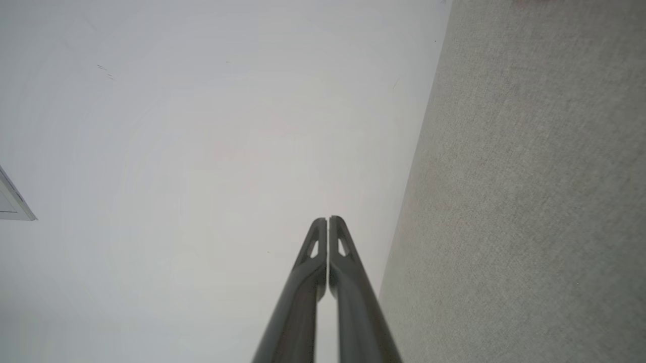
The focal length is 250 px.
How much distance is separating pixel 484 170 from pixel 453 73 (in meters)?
0.135

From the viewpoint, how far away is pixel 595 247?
4.88 inches

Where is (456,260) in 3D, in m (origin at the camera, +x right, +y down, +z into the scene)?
(0.138, 0.082, 0.253)

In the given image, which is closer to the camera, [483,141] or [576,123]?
[576,123]

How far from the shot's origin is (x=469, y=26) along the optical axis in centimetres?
25.6

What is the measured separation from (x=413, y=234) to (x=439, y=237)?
9.4 centimetres

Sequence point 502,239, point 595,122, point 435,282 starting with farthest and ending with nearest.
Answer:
point 435,282, point 502,239, point 595,122

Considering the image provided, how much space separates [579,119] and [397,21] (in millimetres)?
421

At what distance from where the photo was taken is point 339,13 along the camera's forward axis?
0.450 m

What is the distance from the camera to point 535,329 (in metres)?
0.158

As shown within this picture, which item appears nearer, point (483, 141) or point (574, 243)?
point (574, 243)

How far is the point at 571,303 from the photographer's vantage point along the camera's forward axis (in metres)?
0.136

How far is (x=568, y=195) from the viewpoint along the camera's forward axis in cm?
13.9

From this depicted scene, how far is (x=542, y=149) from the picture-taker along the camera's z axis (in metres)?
0.157

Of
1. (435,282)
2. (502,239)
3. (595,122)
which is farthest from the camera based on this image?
(435,282)

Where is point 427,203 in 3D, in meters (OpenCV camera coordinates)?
(0.142, 0.031, 0.332)

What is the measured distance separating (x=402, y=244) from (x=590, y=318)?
0.320 metres

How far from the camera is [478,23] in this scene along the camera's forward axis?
0.779ft

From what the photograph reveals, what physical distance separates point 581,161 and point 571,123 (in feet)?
0.076

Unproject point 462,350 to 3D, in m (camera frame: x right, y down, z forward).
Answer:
(0.138, 0.166, 0.238)

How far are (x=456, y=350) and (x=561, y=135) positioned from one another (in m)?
0.226

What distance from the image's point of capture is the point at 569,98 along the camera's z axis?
0.140 m

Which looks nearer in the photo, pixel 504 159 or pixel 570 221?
pixel 570 221
